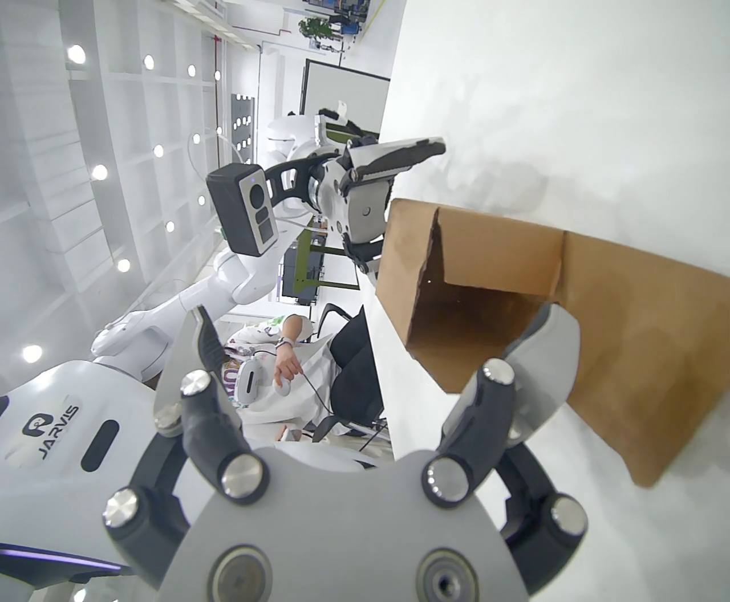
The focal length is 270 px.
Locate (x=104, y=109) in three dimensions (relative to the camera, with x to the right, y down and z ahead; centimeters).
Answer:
(-378.2, -251.8, 359.2)

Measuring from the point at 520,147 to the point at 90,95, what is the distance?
227.70 inches

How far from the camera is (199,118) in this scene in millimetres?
5341

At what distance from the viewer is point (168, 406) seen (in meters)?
0.076

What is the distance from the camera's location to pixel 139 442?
1.163ft

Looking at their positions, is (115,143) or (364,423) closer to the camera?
(364,423)

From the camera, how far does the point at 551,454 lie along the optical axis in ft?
0.468

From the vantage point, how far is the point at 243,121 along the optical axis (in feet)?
18.557

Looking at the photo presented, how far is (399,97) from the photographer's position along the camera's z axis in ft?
1.567

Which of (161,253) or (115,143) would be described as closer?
(115,143)

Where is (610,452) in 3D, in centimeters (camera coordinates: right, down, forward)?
(11.3, 7.8, 11.2)

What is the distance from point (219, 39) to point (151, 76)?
1.881m

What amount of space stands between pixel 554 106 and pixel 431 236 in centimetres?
12.5

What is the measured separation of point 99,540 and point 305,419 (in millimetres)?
769

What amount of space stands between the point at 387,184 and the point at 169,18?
6.738 metres

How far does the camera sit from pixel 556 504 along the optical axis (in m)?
0.061

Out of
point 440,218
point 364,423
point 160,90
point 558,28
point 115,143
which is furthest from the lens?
point 160,90

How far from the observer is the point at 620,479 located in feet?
0.346

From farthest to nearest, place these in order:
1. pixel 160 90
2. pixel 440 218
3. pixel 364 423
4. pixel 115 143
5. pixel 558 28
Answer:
pixel 160 90 > pixel 115 143 > pixel 364 423 > pixel 558 28 > pixel 440 218

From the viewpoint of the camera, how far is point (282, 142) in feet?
1.022

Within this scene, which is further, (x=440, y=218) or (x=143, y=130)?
(x=143, y=130)

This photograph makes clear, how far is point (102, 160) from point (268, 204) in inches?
224.53

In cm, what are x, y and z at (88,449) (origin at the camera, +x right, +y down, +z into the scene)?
(-35.2, 21.5, 30.7)
